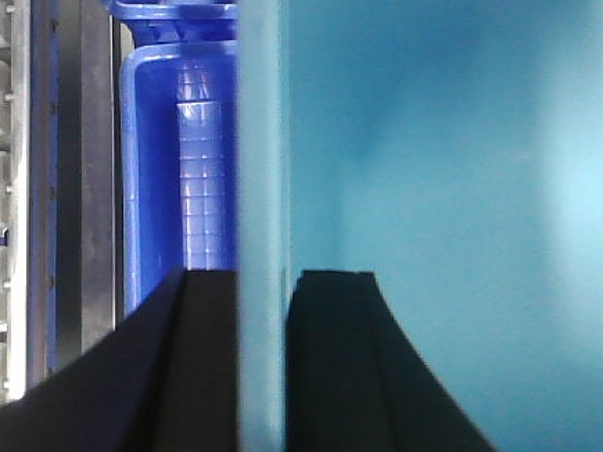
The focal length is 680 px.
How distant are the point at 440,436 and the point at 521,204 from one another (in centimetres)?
10.1

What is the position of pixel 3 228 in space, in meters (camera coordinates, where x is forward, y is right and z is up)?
(0.255, -0.113, -0.001)

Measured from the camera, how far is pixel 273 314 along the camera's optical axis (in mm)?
91

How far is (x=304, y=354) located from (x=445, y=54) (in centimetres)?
9.8

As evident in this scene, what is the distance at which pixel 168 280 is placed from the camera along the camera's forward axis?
0.112 m

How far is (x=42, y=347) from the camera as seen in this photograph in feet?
1.042

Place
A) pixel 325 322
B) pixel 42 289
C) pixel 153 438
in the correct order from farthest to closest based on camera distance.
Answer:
pixel 42 289
pixel 325 322
pixel 153 438

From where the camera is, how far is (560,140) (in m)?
0.170

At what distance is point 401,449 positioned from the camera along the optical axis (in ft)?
0.254

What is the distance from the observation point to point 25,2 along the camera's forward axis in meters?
0.260

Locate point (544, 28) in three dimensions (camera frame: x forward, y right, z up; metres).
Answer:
(0.169, 0.059, 0.048)

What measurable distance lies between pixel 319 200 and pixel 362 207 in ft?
0.047

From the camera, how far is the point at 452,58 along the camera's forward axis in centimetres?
16.6

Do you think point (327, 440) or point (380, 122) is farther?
point (380, 122)

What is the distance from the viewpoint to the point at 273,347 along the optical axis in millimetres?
89

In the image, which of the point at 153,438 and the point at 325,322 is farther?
the point at 325,322

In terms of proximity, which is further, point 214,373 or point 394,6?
point 394,6

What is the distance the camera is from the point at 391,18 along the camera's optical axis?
17.1 cm

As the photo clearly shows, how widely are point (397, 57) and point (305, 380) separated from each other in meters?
0.101

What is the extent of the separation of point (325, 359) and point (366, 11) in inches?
4.34

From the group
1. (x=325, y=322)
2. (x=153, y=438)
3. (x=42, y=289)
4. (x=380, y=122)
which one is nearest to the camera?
(x=153, y=438)

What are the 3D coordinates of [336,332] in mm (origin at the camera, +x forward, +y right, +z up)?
(101, 5, -15)

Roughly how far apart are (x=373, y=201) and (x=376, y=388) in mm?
86
